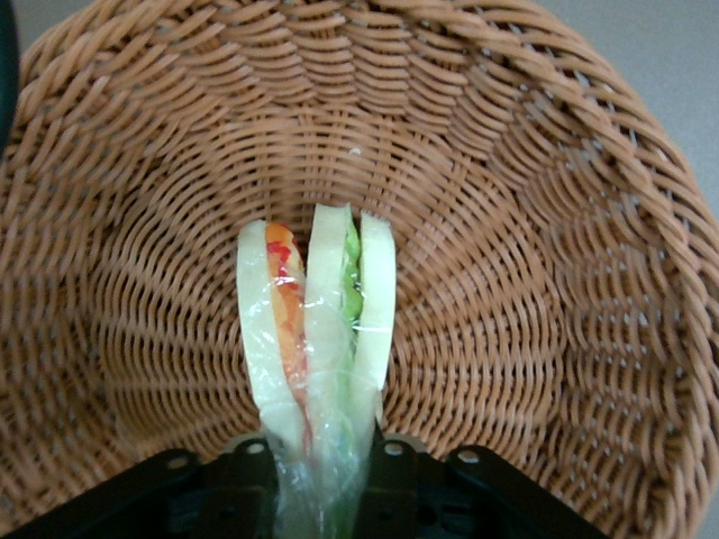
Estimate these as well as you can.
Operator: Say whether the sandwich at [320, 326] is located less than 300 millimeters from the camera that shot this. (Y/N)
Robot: Y
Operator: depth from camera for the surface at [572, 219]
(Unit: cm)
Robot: 16.0
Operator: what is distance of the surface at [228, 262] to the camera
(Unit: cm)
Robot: 19.1
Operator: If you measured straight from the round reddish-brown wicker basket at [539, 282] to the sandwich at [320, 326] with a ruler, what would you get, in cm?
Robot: 9.6
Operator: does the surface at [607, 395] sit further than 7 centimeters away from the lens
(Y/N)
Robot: Y
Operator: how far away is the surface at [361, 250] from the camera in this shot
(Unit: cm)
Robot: 15.9
